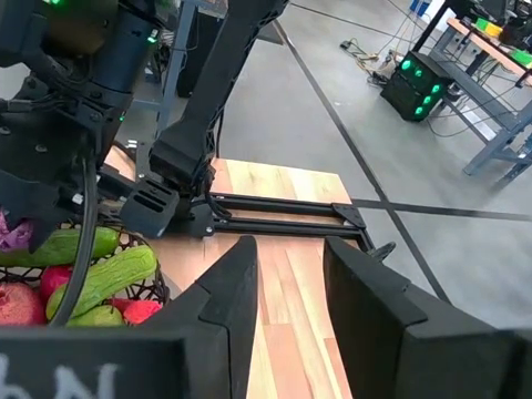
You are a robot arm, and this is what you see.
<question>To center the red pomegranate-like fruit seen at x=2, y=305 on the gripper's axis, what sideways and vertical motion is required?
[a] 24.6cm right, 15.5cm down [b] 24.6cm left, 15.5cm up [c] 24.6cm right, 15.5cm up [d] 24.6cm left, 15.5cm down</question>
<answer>[d]</answer>
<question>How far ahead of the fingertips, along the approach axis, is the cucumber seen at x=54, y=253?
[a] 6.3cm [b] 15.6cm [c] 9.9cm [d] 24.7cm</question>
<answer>[d]</answer>
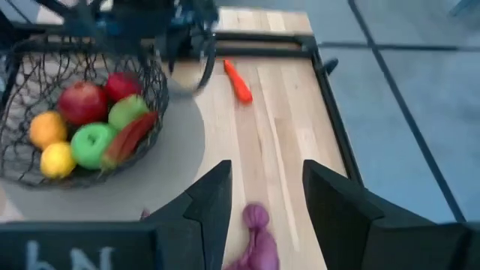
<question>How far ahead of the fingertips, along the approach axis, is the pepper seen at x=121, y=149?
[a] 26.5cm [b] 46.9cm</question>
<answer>[a]</answer>
